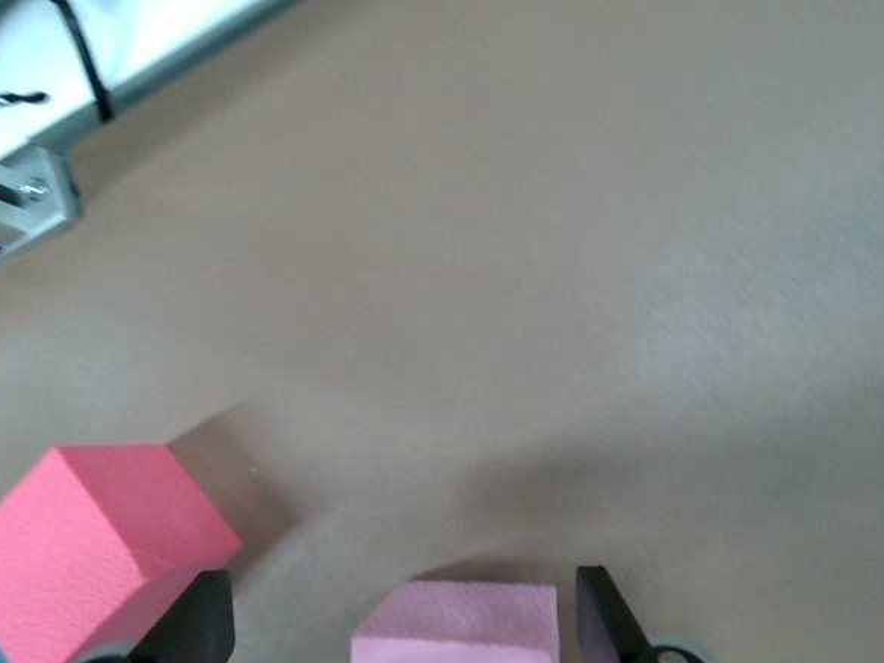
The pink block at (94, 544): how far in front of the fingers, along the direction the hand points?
3.2 centimetres ahead.
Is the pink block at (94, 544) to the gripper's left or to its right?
From what I can see, left.
